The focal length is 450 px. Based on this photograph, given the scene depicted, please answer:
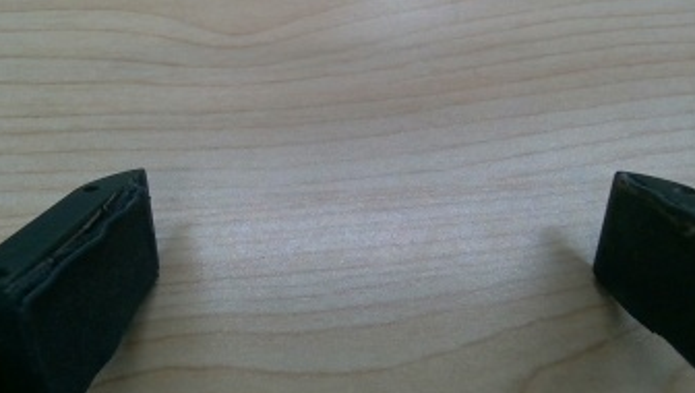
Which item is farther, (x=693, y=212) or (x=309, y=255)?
(x=309, y=255)

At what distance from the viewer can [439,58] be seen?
119 mm

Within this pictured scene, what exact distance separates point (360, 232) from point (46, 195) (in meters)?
0.074

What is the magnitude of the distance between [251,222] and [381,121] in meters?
0.040

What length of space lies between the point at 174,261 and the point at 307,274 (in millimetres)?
29

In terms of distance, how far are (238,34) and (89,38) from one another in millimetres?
41

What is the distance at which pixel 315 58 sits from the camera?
0.386ft

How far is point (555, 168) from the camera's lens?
10.8cm

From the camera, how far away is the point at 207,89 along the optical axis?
113 millimetres

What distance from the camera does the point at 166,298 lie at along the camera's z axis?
9.4cm

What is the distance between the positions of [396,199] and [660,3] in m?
0.098

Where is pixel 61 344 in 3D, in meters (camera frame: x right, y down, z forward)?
(-0.039, 0.020, 0.060)

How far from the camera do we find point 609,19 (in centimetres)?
12.5

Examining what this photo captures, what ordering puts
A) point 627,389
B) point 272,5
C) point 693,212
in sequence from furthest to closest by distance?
point 272,5 → point 627,389 → point 693,212

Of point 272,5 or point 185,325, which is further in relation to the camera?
point 272,5

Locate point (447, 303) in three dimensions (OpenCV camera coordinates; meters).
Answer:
(0.021, 0.022, 0.096)

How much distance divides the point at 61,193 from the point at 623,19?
0.504ft

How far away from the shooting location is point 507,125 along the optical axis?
0.112 m

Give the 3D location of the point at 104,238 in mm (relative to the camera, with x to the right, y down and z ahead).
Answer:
(-37, 6, 67)

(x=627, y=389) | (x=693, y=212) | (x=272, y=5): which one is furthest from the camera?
(x=272, y=5)

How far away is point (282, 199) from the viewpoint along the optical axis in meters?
0.103

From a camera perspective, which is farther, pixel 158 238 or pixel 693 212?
pixel 158 238

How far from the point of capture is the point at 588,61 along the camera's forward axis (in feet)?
0.393
